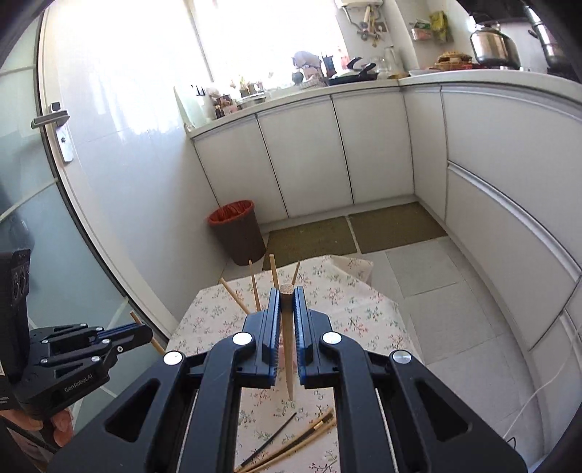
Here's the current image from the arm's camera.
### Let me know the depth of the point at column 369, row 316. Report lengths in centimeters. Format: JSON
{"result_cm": 47.1}

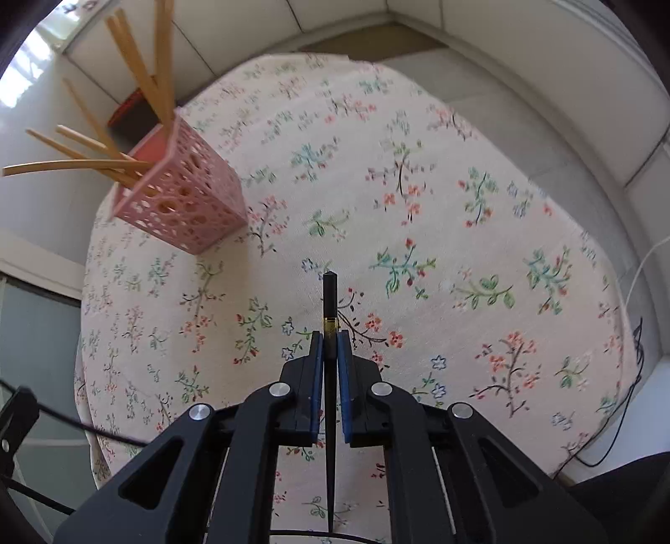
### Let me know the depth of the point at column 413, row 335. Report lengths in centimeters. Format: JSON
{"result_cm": 15.5}

